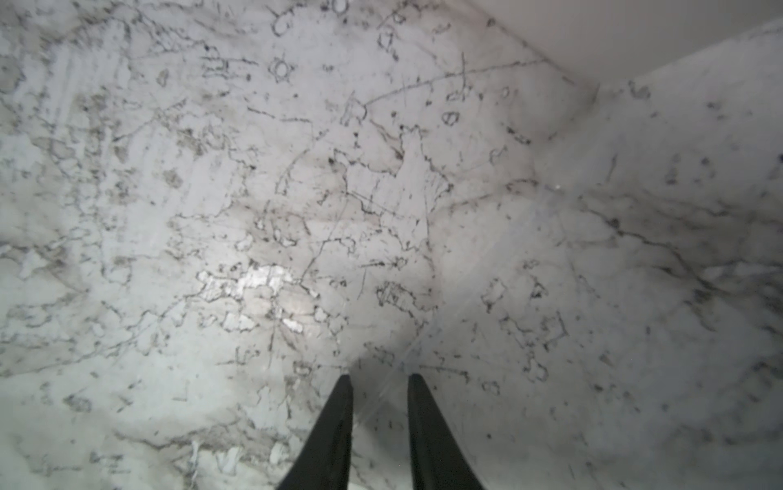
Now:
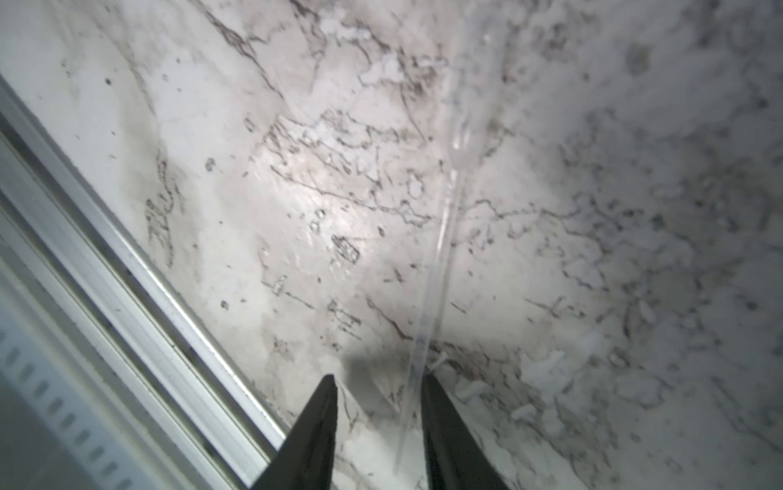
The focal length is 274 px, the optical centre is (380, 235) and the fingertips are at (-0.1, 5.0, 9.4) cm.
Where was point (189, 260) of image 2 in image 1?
out of view
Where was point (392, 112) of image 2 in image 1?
[52, 287]
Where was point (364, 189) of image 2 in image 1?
[64, 350]
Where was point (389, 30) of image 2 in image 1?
[20, 237]
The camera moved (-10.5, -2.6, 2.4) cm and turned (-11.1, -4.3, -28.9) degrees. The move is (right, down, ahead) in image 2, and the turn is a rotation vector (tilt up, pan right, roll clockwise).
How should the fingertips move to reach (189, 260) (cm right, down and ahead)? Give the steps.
Match in image 1: out of view, so can't triangulate
Depth: about 10.8 cm
Right of the camera = (x - centre x) * depth / focal length = (189 - 380) * 10.8 / 274 = -7.5 cm
Down from the camera = (y - centre y) * depth / focal length = (260 - 235) * 10.8 / 274 = 1.0 cm
Offset = (right, down, depth) - fingertips = (-7.5, 1.0, 10.8) - (-0.1, 5.0, 9.4) = (-7.4, -4.0, 1.4) cm
If I closed now, would that point be between the fingertips? no
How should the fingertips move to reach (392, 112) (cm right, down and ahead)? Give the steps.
Match in image 1: (52, 287)
Lens distortion: small
Without the rotation = (52, 287) rotated by (11.1, 4.3, 28.9) degrees = (114, 82)
Parallax in x = 114 - 392 = -278 px
Pixels from centre = 114 - 380 = -266 px
Depth = (focal length * move right - pixels from centre * move ahead) / parallax = (274 * (-10.5) - (-266) * 2.4) / (-278) = (-2877 - (-638.4)) / (-278) = -2238.6 / (-278) = 8.1 cm
Right of the camera: about 0.4 cm
Down from the camera: about -3.4 cm
Offset = (right, down, depth) - fingertips = (0.4, -3.4, 8.1) - (-0.1, 5.0, 9.4) = (0.5, -8.4, -1.3) cm
If I closed now, would that point be between the fingertips? no
